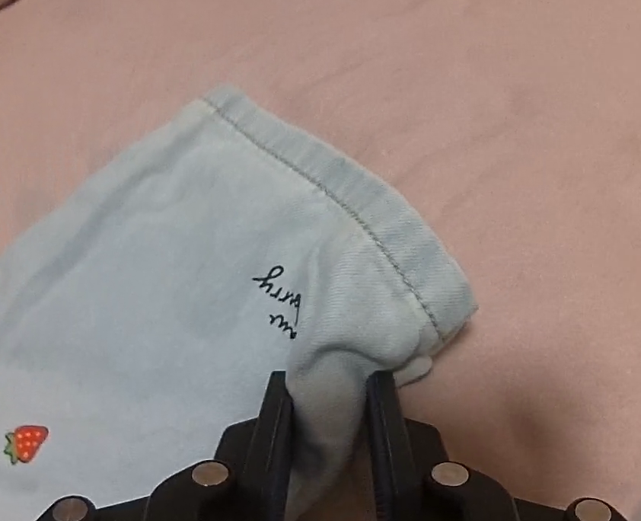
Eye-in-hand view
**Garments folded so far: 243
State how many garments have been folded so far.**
So far, 243 garments have been folded.

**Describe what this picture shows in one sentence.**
A black two-fingered gripper is pinching a light blue piece of fabric with a stitched hem, cursive lettering and a small strawberry design, lying on a pink cloth surface.

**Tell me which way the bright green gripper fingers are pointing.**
The gripper fingers are black, not bright green, and they point toward the top of the picture.

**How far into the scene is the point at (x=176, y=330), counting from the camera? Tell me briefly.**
Looks like 143 mm.

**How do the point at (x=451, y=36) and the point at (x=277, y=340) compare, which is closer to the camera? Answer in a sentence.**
The nearer one is the point at (x=277, y=340).

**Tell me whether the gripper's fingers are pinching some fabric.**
Yes, the fingers are pinching a fold of the fabric.

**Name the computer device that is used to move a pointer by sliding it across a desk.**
A mouse

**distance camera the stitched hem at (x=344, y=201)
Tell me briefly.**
Somewhere near 145 mm.

